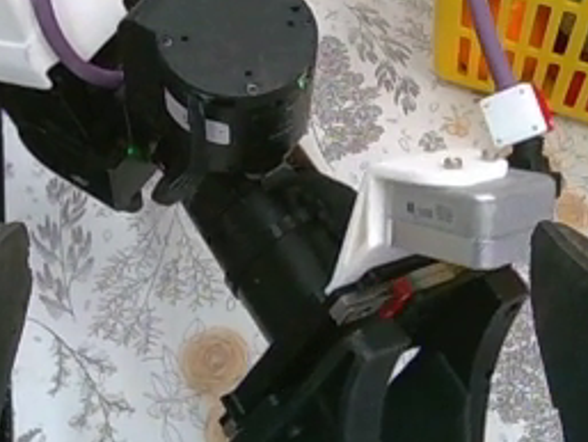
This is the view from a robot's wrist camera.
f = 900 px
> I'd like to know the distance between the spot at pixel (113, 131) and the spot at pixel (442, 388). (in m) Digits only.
0.167
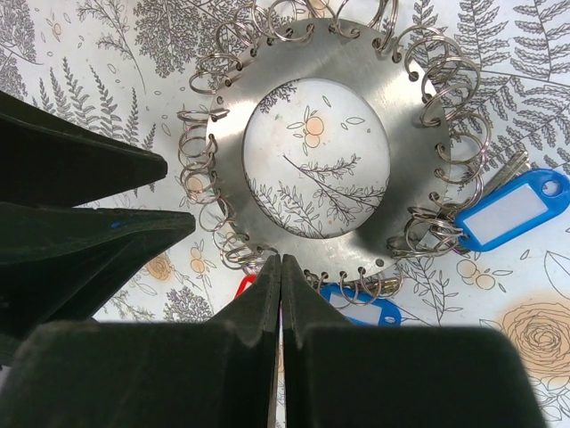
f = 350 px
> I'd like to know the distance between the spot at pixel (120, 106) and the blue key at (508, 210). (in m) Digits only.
0.246
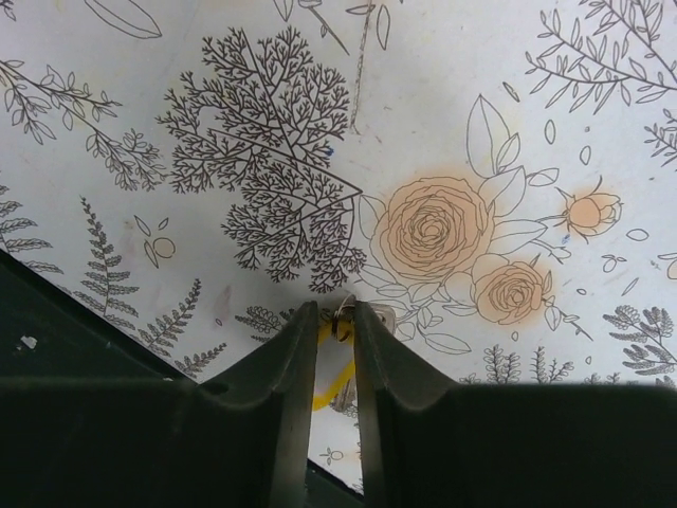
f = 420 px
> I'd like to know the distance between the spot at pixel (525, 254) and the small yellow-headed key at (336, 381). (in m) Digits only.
0.087
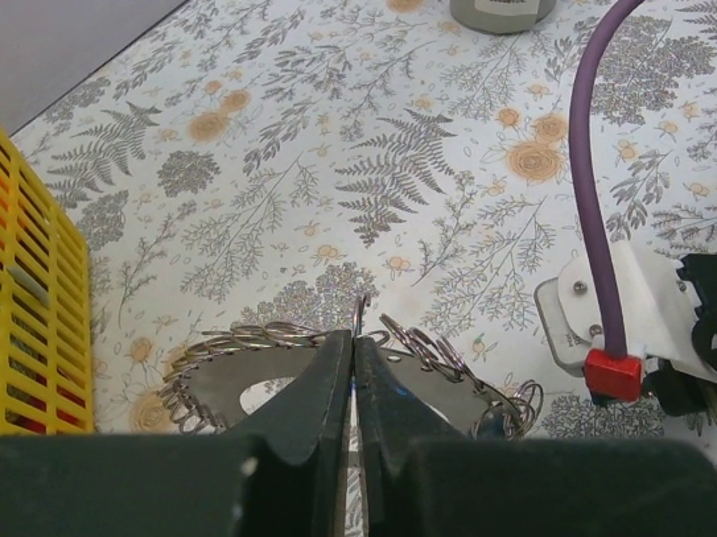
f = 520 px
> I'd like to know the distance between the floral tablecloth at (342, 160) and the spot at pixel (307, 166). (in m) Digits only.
0.033
